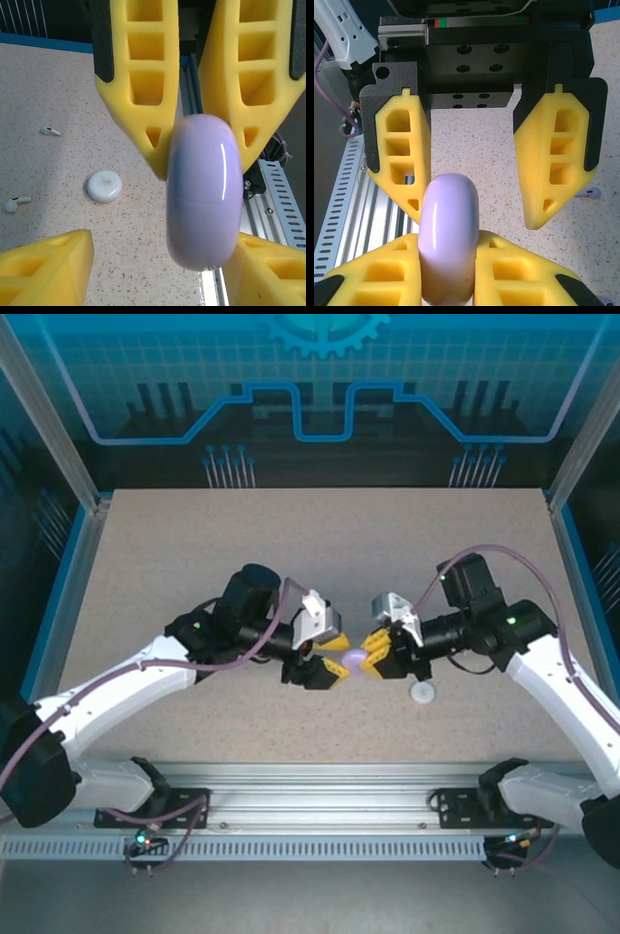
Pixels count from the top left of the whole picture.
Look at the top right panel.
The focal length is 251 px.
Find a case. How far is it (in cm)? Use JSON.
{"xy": [446, 229], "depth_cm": 7.6}
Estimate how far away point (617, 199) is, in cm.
34.4
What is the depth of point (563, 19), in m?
0.111
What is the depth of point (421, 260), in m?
0.075
